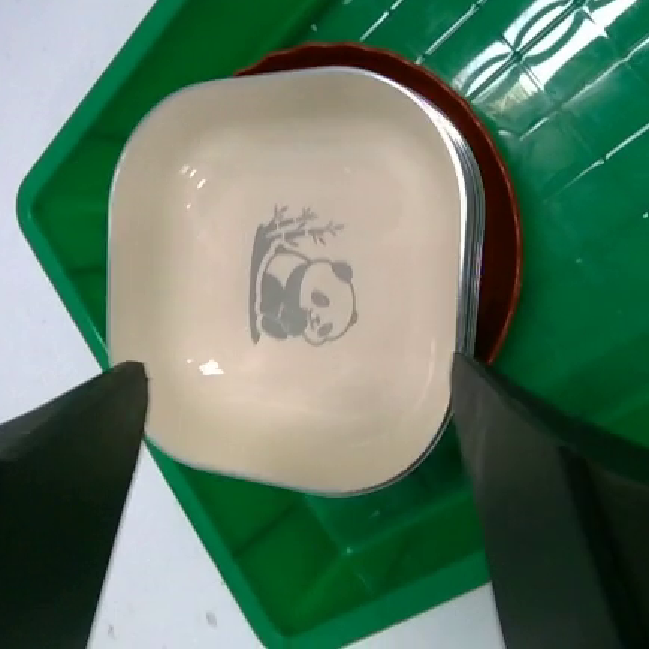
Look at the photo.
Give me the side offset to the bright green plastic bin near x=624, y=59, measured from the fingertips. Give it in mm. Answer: right by 115 millimetres
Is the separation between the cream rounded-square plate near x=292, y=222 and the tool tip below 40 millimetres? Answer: no
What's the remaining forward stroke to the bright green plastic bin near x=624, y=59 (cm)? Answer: 11.8 centimetres
